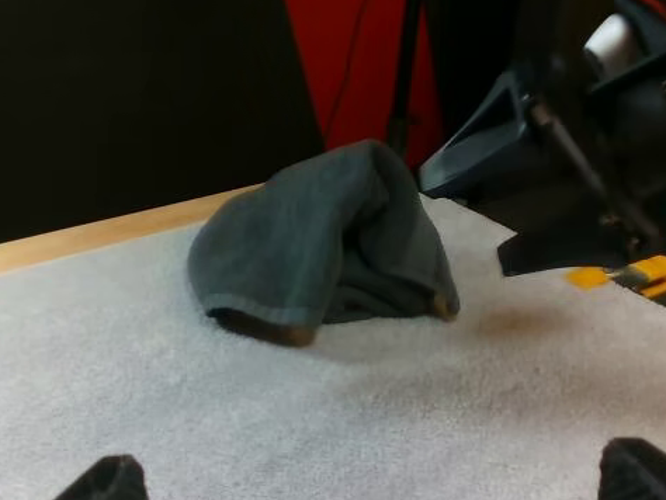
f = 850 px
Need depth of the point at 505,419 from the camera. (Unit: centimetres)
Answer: 58.2 centimeters
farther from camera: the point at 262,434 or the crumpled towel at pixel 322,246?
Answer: The crumpled towel at pixel 322,246
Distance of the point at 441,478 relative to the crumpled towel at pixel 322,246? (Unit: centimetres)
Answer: 22.3 centimeters
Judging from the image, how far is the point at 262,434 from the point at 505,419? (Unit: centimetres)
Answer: 16.6 centimeters
